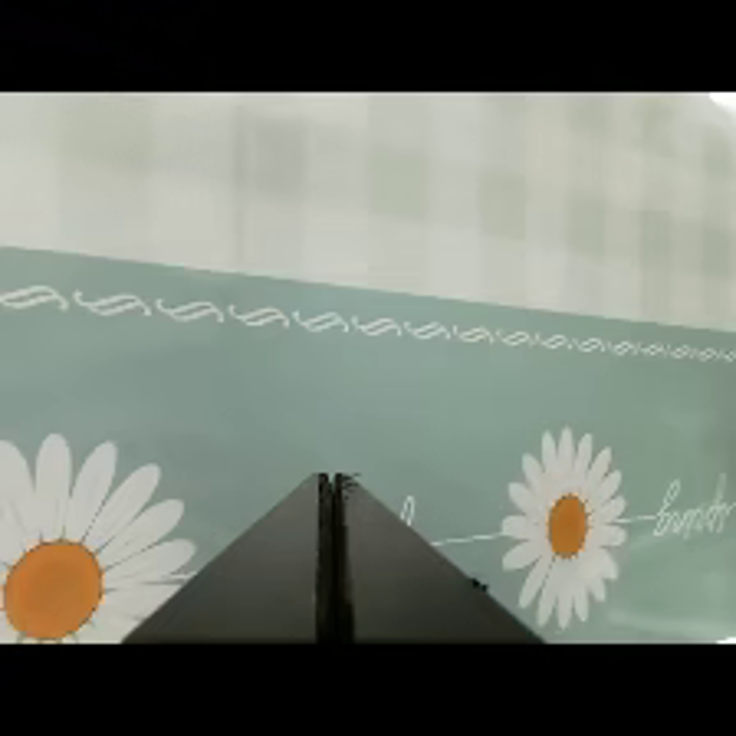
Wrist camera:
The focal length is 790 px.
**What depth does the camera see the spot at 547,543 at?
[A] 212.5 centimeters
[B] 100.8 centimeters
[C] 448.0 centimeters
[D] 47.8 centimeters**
[D]

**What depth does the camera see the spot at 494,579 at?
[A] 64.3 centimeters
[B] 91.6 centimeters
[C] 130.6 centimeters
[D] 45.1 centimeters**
[D]

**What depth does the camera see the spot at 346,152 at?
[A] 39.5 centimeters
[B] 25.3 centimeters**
[A]

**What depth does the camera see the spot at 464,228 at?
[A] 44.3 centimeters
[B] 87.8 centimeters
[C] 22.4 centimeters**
[A]

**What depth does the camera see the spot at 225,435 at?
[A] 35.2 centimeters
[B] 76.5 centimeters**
[A]

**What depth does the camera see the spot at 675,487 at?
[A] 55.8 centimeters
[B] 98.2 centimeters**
[A]

